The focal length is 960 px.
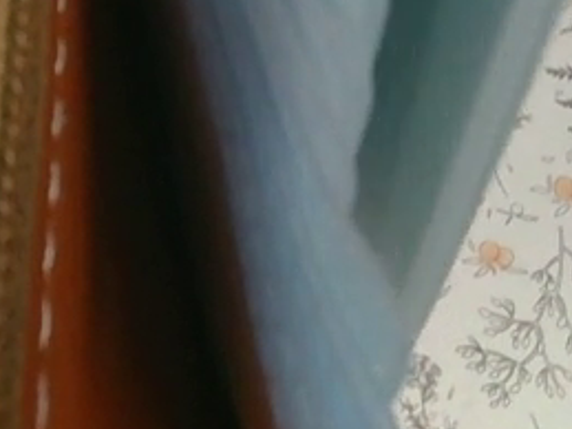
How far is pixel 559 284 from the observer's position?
0.50 meters

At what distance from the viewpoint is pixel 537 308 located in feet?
1.61

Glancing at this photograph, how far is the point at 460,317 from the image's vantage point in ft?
1.59

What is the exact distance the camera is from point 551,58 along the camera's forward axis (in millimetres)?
548

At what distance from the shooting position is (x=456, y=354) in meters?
0.48

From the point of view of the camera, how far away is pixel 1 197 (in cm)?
5.8
